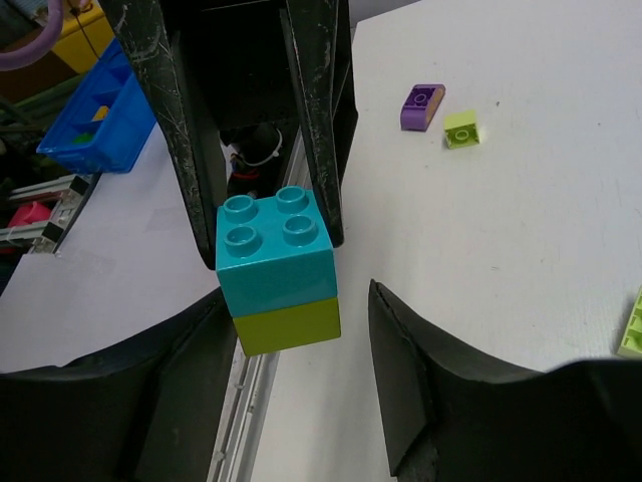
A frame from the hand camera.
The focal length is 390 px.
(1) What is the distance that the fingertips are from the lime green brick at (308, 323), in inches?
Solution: 1.2 inches
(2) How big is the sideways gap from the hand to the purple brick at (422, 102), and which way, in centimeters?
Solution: right by 12.1 centimeters
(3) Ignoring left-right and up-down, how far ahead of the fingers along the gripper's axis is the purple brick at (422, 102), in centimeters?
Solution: 33.3 centimeters
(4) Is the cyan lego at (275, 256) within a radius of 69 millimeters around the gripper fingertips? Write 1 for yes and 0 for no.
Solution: 1
